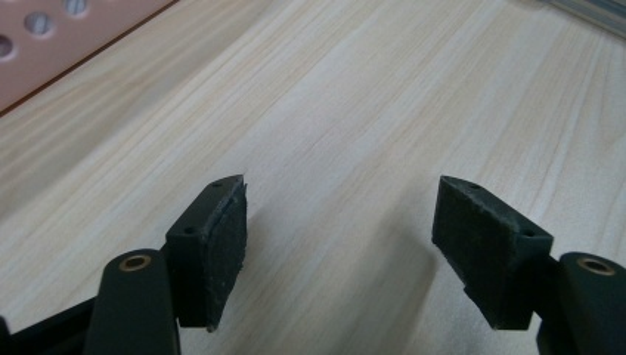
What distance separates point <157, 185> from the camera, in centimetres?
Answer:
11.8 centimetres or so.
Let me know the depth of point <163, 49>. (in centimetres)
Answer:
It's about 14.6 centimetres away.
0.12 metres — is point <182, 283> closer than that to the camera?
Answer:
Yes
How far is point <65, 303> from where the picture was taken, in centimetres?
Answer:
About 9.9 centimetres.
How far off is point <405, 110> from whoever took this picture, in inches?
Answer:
Roughly 5.4 inches from the viewpoint.
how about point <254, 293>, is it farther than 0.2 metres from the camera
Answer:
No
